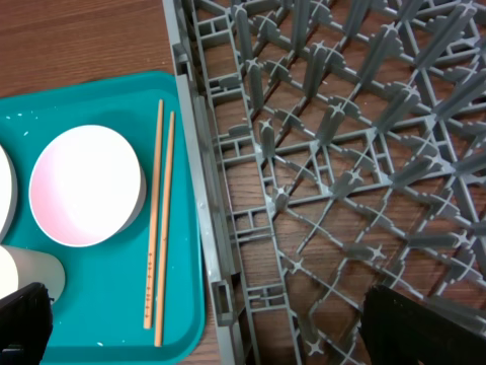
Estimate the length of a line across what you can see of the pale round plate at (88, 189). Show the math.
Physical size: about 11.6 cm
Edge pixels: (33, 212), (137, 160)
Size in the image = sqrt((137 - 33)^2 + (212 - 160)^2) = 116 px
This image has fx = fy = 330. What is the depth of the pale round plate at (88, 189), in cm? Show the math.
Depth = focal length * physical size / size in the image = 330 * 11.6 / 116 = 33.0 cm
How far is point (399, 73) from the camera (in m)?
0.322
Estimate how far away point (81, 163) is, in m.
0.356
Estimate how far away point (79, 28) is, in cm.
42.2
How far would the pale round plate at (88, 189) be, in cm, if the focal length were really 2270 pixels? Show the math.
Depth = focal length * physical size / size in the image = 2270 * 11.6 / 116 = 227.0 cm
